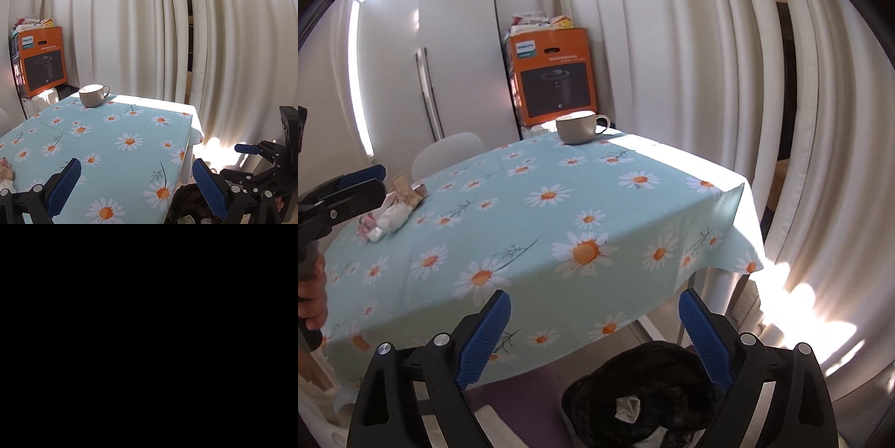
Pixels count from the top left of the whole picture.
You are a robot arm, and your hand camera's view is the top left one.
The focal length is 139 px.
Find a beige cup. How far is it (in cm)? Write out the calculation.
Location: (92, 95)
Edge pixels: (79, 98), (104, 93)
Apparent span = √((104 − 79)² + (98 − 93)²) = 25 px
Physical span ≈ 9.5 cm
Depth = focal length × physical span / apparent span = 139 × 9.5 / 25 = 52.8 cm
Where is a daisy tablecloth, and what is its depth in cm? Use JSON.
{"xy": [113, 131], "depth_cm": 37.6}
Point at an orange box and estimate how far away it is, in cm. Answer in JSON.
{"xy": [43, 59], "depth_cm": 85.4}
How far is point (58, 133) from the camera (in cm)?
37.5
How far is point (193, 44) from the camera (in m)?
0.70
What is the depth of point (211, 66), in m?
0.62
